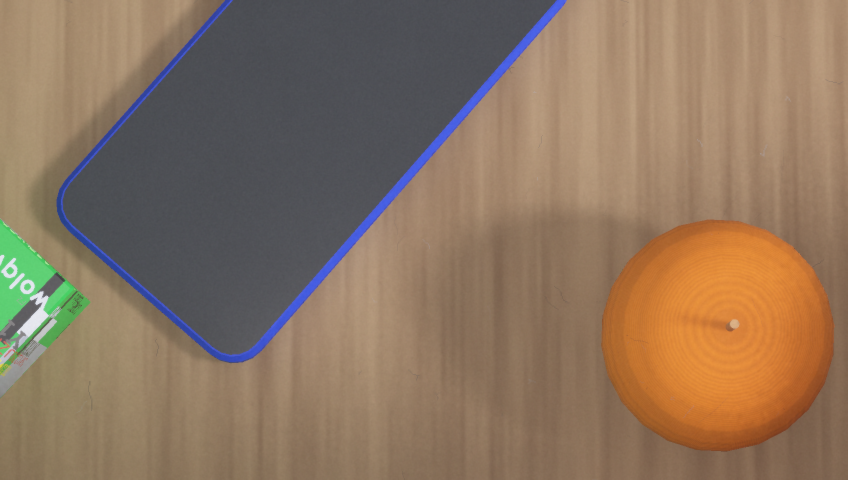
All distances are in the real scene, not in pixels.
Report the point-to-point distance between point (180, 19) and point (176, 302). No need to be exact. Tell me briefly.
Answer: Close to 85 mm.
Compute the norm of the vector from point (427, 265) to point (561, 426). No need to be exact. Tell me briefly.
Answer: Somewhere around 61 mm.
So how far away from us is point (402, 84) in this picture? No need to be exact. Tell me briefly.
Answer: Roughly 821 mm from the viewpoint.
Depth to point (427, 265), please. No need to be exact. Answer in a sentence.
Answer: Its depth is about 824 mm.
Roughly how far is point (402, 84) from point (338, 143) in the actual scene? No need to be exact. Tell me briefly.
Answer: Just about 26 mm.
